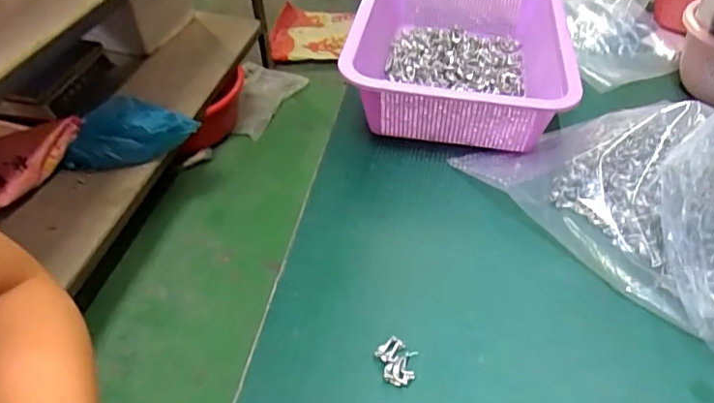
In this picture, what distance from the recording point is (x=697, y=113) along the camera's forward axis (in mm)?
402

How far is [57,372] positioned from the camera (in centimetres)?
29.5

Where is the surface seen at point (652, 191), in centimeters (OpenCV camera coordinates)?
(25.0, -0.9, 43.6)

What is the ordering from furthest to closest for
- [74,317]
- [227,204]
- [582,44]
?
[227,204] → [582,44] → [74,317]

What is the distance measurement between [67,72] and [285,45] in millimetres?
717

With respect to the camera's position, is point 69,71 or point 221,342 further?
point 69,71

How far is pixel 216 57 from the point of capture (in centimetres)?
164.6

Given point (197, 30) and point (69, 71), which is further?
point (197, 30)

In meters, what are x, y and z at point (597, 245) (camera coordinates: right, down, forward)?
(0.206, 0.038, 0.447)

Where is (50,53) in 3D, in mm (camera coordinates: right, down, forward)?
(-781, -379, 1522)

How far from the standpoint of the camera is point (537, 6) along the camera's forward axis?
2.207ft

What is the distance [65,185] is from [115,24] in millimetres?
527

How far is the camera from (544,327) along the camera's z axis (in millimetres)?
389

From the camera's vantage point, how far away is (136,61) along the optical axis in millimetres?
1605

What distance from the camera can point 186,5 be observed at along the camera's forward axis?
1.701 m

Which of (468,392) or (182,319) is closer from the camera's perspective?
(468,392)

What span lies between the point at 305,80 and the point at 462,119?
54.12 inches

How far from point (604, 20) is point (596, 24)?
1.9 centimetres

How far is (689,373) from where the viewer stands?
0.359 meters

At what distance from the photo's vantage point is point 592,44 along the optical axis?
0.682 m

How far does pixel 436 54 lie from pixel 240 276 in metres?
0.873

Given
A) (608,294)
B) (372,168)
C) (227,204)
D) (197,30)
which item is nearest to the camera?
(608,294)

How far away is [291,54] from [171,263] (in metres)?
0.932
